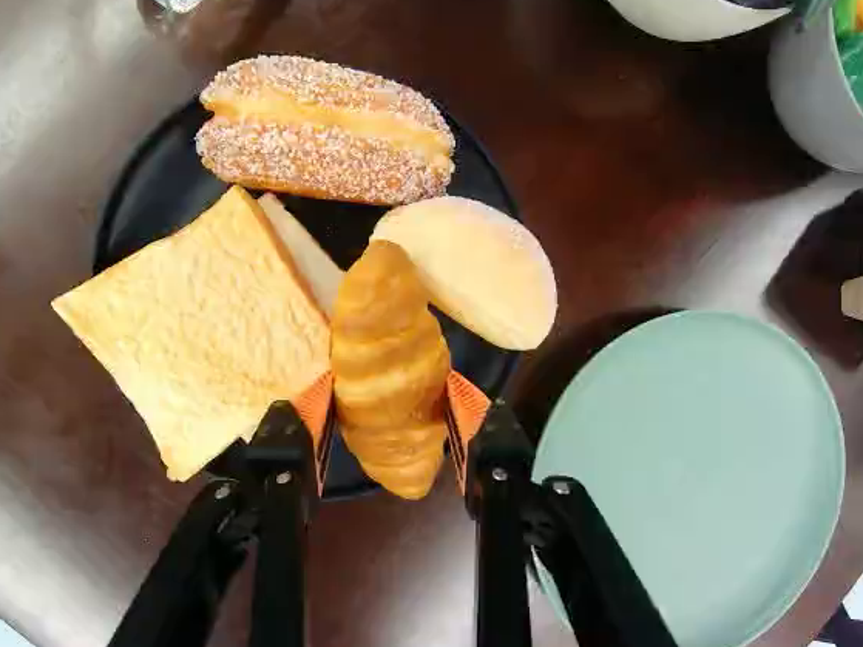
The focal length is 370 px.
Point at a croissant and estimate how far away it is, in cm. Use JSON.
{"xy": [391, 359], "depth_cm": 16.6}
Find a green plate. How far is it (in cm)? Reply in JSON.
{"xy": [700, 428], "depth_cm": 26.2}
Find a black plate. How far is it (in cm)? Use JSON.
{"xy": [164, 189], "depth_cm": 21.2}
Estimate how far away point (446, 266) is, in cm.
18.8
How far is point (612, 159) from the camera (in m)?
0.259
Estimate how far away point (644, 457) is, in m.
0.258
